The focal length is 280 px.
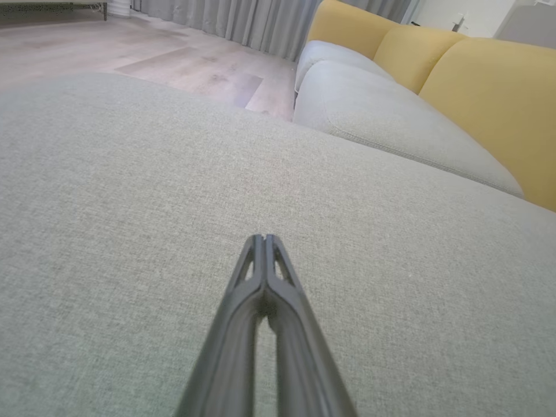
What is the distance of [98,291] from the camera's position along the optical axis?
143mm

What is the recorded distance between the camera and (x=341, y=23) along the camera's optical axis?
8.006ft

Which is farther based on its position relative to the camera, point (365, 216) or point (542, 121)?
point (542, 121)

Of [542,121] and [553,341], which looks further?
[542,121]

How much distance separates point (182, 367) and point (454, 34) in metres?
1.956

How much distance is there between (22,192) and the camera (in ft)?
0.570

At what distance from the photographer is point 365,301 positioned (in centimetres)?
19.0

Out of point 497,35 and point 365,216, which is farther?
point 497,35

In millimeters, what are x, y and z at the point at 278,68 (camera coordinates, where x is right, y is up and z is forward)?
(5, 1354, 2771)

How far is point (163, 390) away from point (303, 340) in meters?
0.097

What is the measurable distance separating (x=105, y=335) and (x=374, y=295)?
0.540 feet

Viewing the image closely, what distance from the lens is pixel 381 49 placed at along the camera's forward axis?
2.353 meters

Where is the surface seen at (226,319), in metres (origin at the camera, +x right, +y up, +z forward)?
(-0.013, -0.027, 0.067)

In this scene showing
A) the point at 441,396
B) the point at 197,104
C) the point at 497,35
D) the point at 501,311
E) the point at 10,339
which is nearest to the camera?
the point at 10,339

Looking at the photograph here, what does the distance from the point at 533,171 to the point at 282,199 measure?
0.836 m

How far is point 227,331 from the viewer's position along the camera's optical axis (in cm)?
6.4

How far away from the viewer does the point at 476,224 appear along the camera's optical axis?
315 millimetres

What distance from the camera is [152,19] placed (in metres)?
2.995

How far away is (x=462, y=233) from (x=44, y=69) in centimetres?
170.2

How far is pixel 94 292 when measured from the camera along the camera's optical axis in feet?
0.464

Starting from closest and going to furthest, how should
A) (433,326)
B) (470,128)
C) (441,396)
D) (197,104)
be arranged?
(441,396), (433,326), (197,104), (470,128)

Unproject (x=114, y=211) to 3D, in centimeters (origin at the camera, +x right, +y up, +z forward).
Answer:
(-11.0, -0.2, 18.4)

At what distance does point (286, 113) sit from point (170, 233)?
168.0 cm
